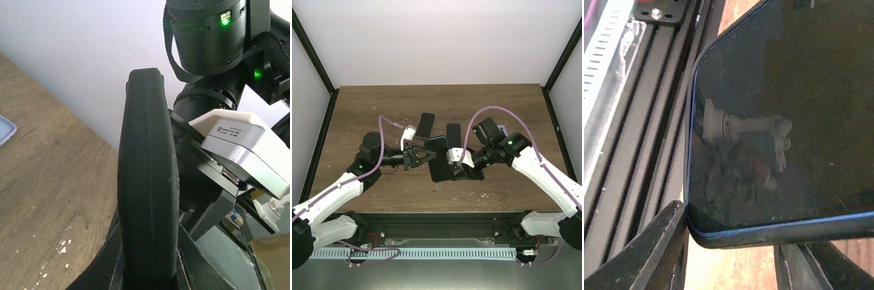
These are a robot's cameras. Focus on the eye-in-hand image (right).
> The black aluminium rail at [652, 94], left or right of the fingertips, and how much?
98 mm to the left
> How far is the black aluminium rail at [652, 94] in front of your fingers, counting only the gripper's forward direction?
259 mm
